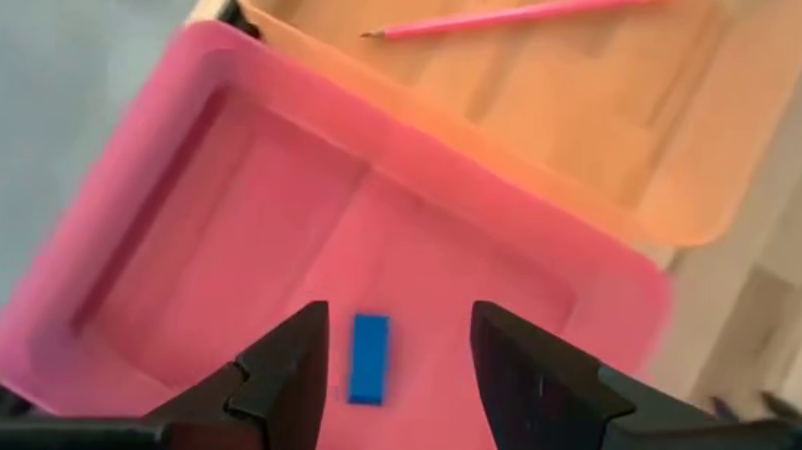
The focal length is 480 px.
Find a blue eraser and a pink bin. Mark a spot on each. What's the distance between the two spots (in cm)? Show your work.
Blue eraser: at (368, 359), depth ~ 25.9 cm
Pink bin: at (259, 222), depth ~ 27.5 cm
Offset across the image ~ 9.8 cm
Depth offset = 27.5 - 25.9 = 1.6 cm
Straight-line distance = sqrt(offset across the image**2 + depth offset**2) = sqrt(9.8**2 + 1.6**2) = 9.9 cm
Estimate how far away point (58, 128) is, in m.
1.15
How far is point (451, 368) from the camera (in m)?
0.27
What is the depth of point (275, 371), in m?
0.07
